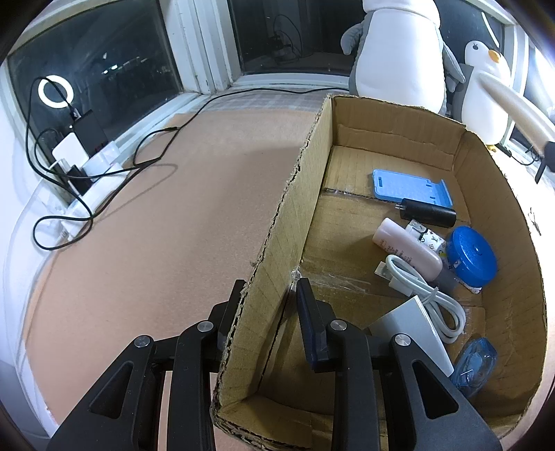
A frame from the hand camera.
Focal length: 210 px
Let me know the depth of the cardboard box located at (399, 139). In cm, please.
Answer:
Estimated at 19 centimeters.
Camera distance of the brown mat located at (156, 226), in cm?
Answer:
18 centimeters.
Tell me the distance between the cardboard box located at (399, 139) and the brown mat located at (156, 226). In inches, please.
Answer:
Best guess: 10 inches.
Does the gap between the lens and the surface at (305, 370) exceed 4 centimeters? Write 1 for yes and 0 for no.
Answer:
1
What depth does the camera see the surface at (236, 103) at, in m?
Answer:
It's about 0.36 meters away.
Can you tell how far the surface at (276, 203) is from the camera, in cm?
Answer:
18 centimeters from the camera.
